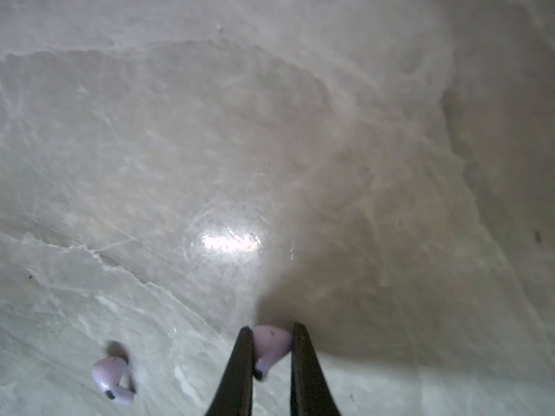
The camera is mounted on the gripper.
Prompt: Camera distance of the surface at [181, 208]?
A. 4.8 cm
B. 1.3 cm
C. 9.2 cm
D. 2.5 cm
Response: C. 9.2 cm

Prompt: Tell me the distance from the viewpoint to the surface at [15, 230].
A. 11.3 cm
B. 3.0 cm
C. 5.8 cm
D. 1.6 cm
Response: A. 11.3 cm

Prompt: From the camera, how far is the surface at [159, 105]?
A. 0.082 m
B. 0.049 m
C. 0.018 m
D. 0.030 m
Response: A. 0.082 m

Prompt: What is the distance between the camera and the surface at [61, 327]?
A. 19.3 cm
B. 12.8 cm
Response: B. 12.8 cm

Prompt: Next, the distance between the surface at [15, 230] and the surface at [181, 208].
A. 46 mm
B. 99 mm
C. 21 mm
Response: B. 99 mm

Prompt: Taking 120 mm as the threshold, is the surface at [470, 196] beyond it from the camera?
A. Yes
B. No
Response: B. No

